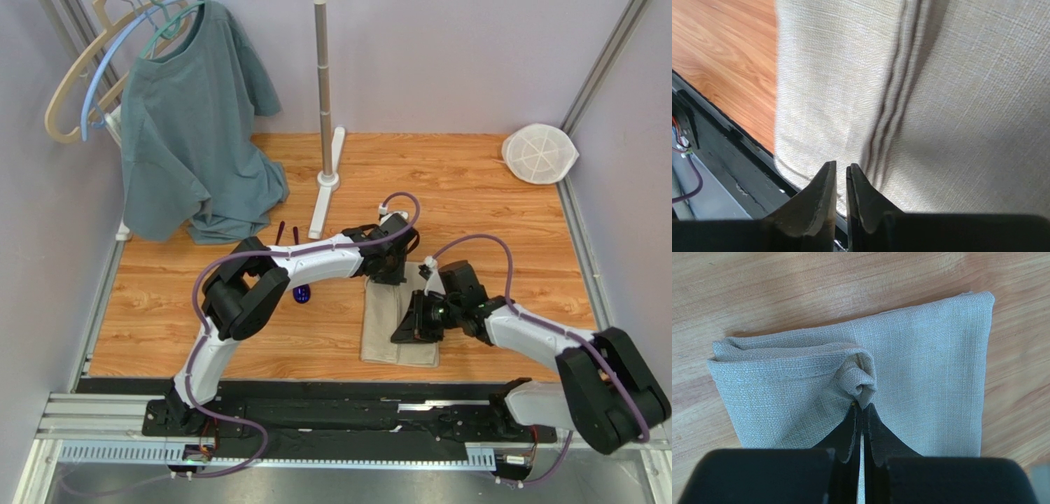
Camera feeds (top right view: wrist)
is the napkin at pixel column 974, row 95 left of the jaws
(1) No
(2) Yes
(1) No
